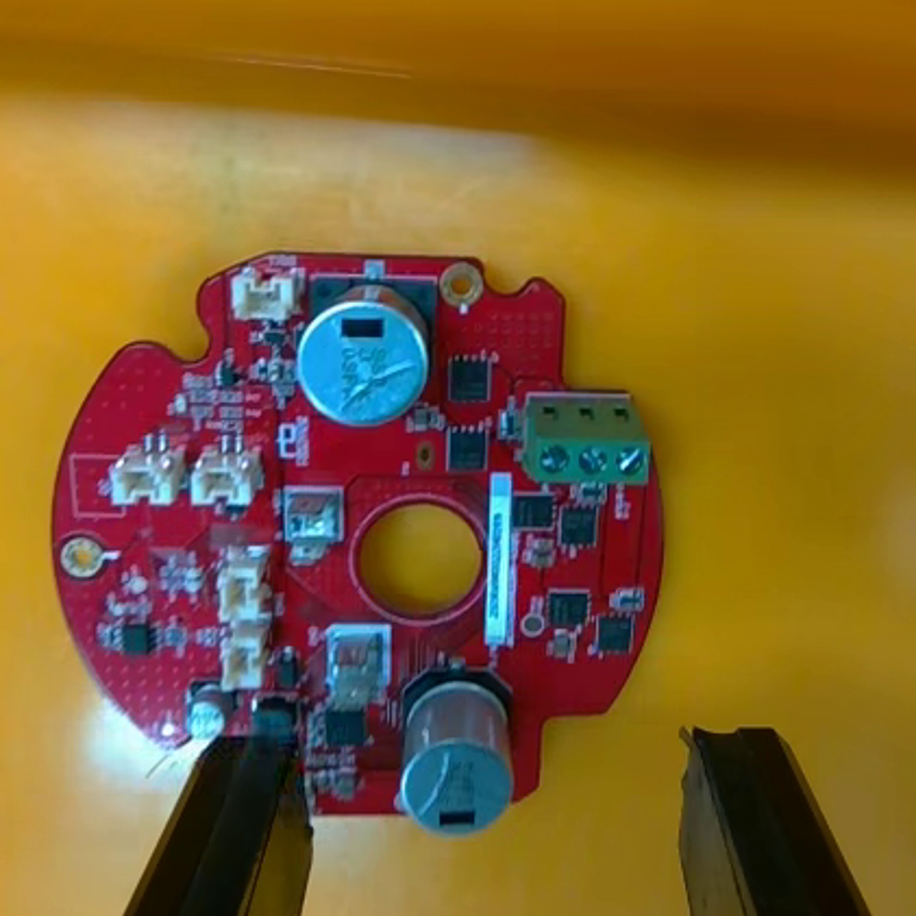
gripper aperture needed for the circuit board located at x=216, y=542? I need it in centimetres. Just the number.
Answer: 9.4
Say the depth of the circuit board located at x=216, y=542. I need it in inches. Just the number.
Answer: 5.2
